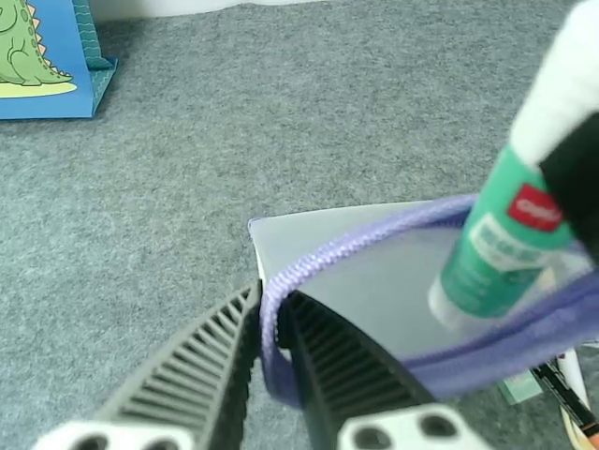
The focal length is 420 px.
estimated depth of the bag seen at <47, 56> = 37 centimeters
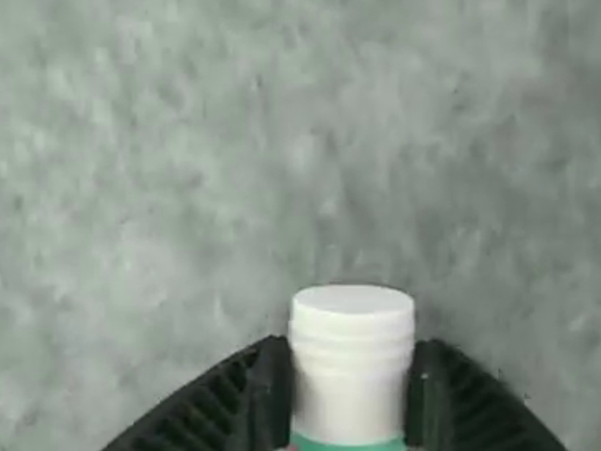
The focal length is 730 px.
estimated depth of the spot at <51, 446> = 13 centimeters
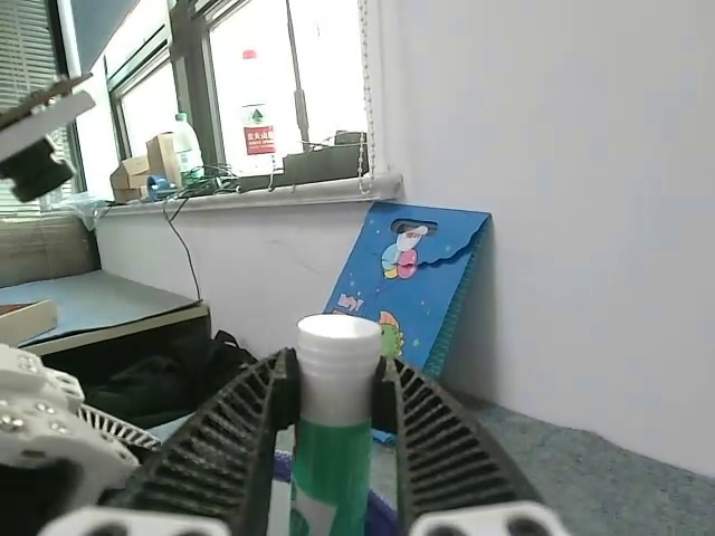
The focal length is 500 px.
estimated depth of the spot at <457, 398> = 60 centimeters
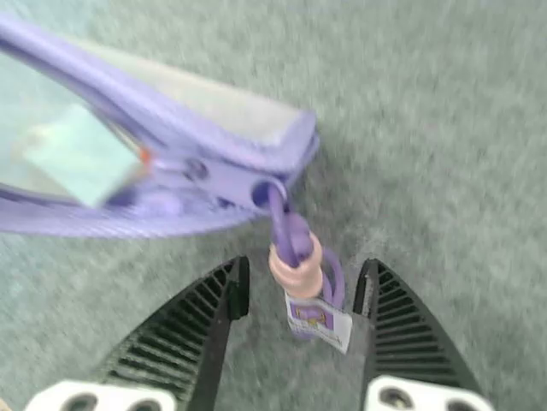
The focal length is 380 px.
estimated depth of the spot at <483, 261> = 22 centimeters
